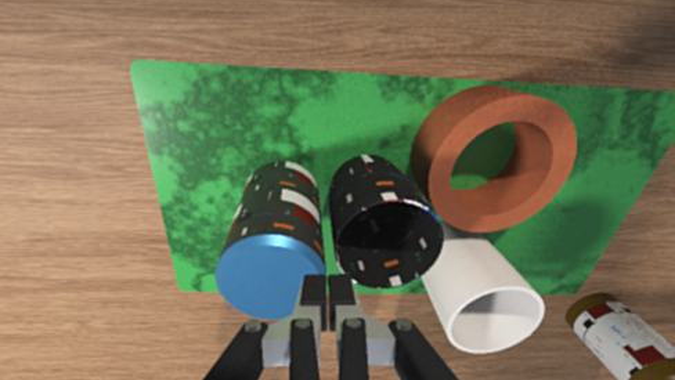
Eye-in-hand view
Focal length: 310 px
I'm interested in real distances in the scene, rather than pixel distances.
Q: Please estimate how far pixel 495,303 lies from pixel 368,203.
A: about 0.182 m
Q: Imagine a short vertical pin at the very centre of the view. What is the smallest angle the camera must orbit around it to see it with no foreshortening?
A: about 64°
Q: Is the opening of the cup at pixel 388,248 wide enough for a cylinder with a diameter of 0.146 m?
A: no
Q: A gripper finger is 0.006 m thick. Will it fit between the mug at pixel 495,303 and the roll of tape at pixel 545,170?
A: yes
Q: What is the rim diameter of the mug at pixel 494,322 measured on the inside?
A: about 0.068 m
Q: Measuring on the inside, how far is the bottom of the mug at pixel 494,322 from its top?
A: about 0.096 m
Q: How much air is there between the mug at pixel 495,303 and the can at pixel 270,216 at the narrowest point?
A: about 0.108 m
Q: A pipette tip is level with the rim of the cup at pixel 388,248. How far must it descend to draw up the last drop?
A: about 0.089 m
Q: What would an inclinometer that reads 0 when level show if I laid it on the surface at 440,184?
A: about 0°
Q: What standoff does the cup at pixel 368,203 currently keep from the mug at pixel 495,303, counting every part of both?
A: about 0.038 m
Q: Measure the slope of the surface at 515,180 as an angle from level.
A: about 90°
